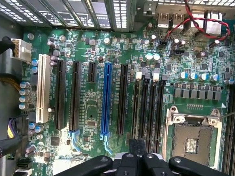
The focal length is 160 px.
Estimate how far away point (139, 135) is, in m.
0.209
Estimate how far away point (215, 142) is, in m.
0.210
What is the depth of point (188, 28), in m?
0.185
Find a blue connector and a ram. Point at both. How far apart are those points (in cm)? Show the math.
Blue connector: at (106, 101), depth: about 20.5 cm
Ram: at (136, 109), depth: about 20.8 cm
Offset in the image plane: about 4.0 cm
Depth offset = 20.8 - 20.5 = 0.3 cm
Total distance = sqrt(offset in the image plane^2 + depth offset^2) = sqrt(4.0^2 + 0.3^2) = 4.0 cm
